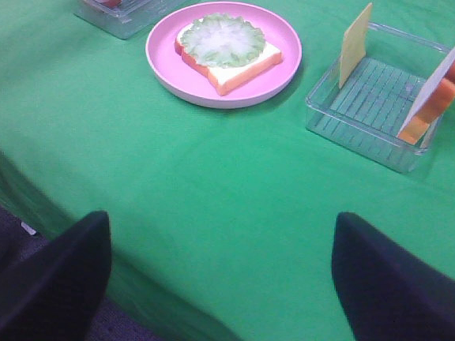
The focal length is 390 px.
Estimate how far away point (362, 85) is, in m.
0.51
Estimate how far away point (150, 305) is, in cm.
37.8
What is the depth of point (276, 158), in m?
0.43
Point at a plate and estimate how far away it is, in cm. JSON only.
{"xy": [186, 84], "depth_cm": 50.3}
